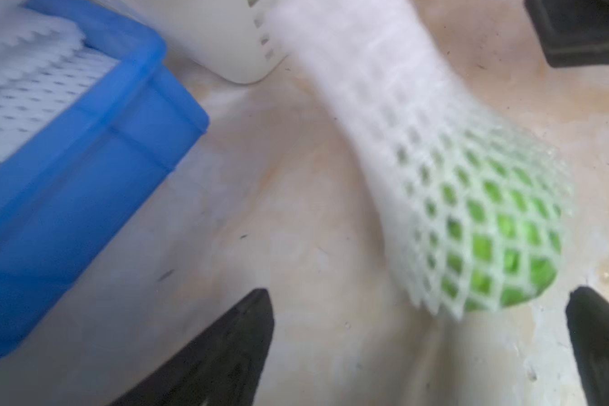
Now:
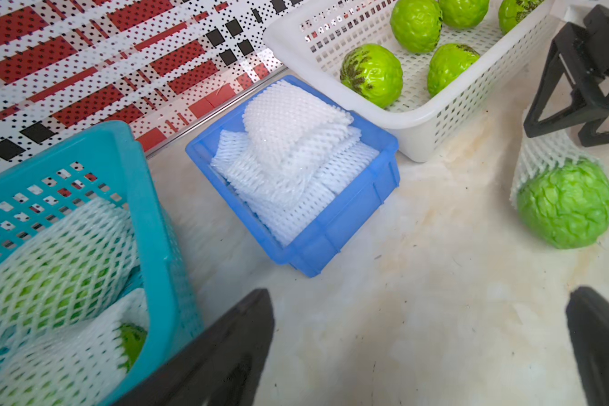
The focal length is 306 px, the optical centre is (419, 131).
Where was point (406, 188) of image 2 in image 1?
[222, 133]
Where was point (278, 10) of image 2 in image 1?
out of view
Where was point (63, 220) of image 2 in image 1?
out of view
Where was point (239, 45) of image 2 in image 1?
out of view
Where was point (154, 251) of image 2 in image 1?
out of view
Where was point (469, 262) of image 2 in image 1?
[344, 245]
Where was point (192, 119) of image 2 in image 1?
out of view
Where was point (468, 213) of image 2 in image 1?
[340, 159]
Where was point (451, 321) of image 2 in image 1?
[318, 362]
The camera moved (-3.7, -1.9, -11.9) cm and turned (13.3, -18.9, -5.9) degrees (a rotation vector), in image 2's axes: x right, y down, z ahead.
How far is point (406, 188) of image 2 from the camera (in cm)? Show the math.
In image 1: (222, 133)
Lens distortion: small
With the camera's turn undone = (222, 133) rotated by (-13.3, 18.9, 5.9) degrees = (338, 187)
Parallax in x = 338 - 406 = -68 px
Pixels from centre = 338 - 419 = -81 px
Depth = (focal length * move right - pixels from centre * move ahead) / parallax = (306 * (-3.7) - (-81) * (-11.9)) / (-68) = (-1132.2 - 963.9) / (-68) = -2096.1 / (-68) = 30.8 cm
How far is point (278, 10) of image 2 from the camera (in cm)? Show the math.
In image 1: out of view, so can't triangulate
Depth by eye ≈ 51.6 cm
